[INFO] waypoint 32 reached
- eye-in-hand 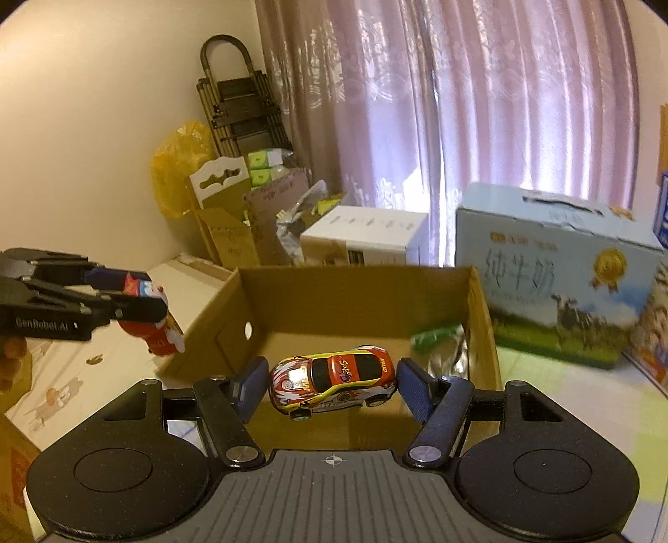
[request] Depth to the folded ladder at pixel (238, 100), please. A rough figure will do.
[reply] 1.51 m.
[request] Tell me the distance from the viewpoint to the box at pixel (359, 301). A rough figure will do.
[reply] 0.44 m.
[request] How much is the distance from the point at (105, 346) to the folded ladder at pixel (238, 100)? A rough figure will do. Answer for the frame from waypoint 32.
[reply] 1.46 m.
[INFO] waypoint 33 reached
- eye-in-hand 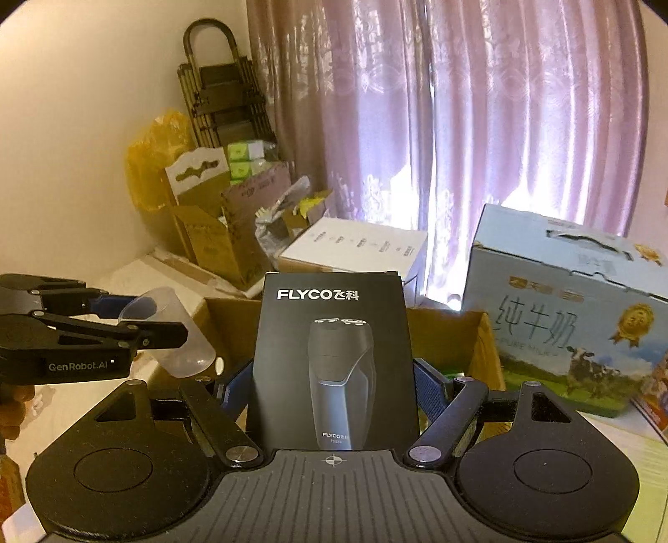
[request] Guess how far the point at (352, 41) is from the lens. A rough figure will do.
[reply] 1.05 m.
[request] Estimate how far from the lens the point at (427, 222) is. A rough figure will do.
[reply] 1.39 m.
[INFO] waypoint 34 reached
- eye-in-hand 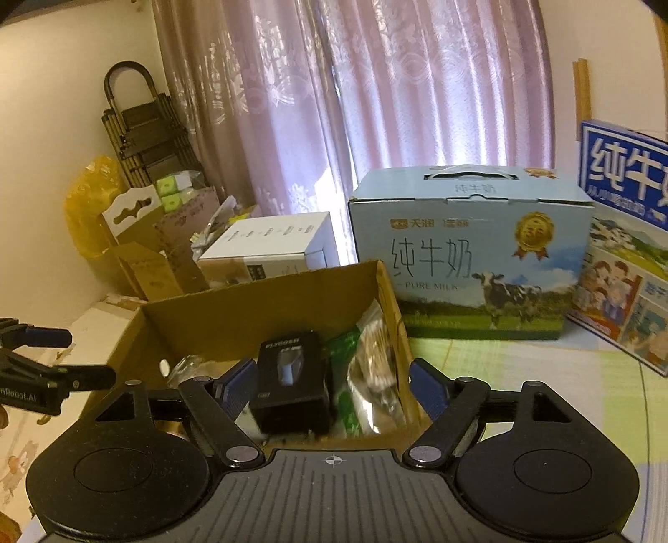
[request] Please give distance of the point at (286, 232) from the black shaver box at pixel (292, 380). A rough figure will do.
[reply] 0.23 m.
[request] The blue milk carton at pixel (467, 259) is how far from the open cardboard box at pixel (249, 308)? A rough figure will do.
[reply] 0.27 m.
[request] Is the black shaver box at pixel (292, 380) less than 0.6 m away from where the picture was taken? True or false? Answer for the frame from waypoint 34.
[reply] True.
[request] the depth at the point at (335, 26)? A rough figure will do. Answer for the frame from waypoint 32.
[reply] 1.13 m.
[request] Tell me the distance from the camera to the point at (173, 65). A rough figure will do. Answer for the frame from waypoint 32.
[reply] 1.20 m.
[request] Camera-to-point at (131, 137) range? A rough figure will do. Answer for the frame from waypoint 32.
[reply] 1.20 m.
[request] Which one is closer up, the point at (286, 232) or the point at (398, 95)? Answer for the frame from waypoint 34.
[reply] The point at (286, 232).
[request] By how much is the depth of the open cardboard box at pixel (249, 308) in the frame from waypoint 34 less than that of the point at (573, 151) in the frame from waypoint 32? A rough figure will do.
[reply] 0.45 m.
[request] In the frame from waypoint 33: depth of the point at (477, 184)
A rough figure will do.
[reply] 1.13 m.
